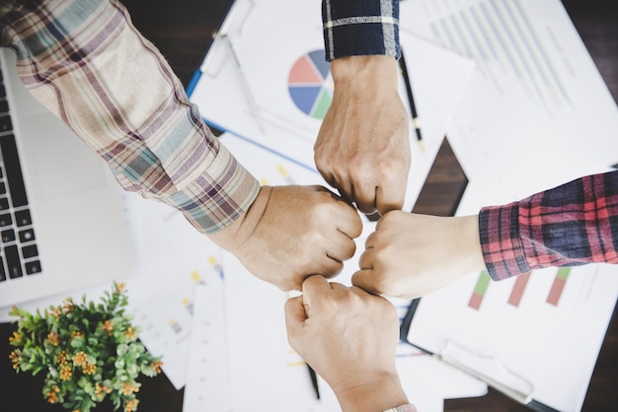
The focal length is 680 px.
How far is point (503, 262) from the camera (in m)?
0.720
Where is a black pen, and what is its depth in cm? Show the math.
Pixel: (411, 100)
Endpoints: (401, 51), (422, 148)
Size in pixels = sqrt((422 - 401)^2 + (148 - 51)^2) = 99 px
Actual size ≈ 12.0 cm
Distance from the camera = focal length * actual size / size in pixels = 680 * 12.0 / 99 = 82.4 cm
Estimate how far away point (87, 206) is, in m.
0.812
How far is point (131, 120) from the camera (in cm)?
62.7
